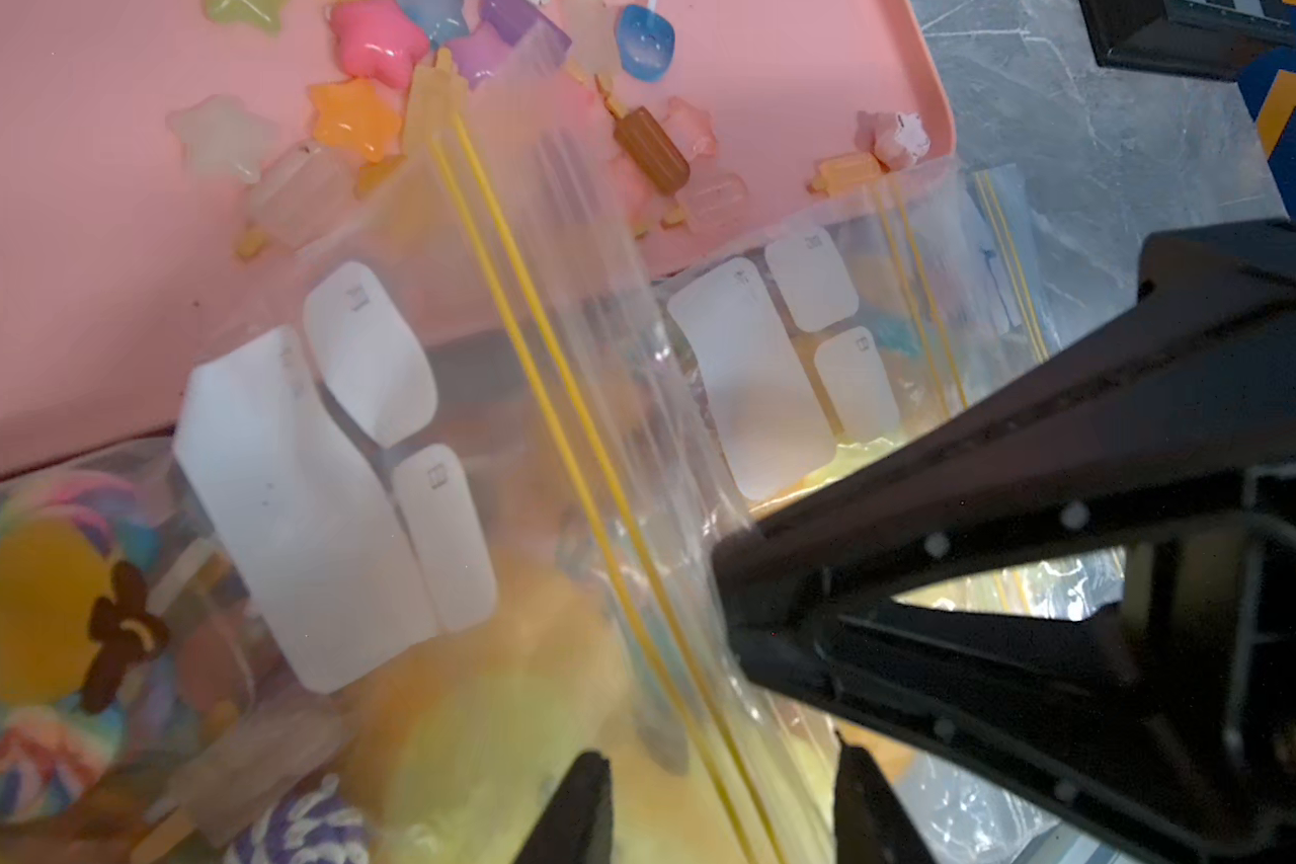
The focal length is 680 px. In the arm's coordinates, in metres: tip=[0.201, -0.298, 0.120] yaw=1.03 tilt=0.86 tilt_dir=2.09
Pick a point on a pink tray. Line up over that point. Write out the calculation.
Pink tray: at (2, 251)
Where the gripper would land: (538, 692)
Offset right in the image: about -0.122 m
Offset up in the image: about 0.091 m
Image right, in the arm's axes = (cos(yaw), sin(yaw)) = (cos(1.03), sin(1.03)) = (0.515, 0.857)
Image up, in the arm's axes = (-sin(yaw), cos(yaw)) = (-0.857, 0.515)
Move = offset right * image right + offset up * image up = -0.122 * (0.515, 0.857) + 0.091 * (-0.857, 0.515) = (-0.141, -0.058) m
Target = tip + move = (0.201, -0.298) + (-0.141, -0.058) = (0.060, -0.356) m
Distance to move = sqrt((-0.141)^2 + (-0.058)^2) = 0.152 m
Lined up before moving (within 0.02 m)? 0.152 >= 0.02, so no
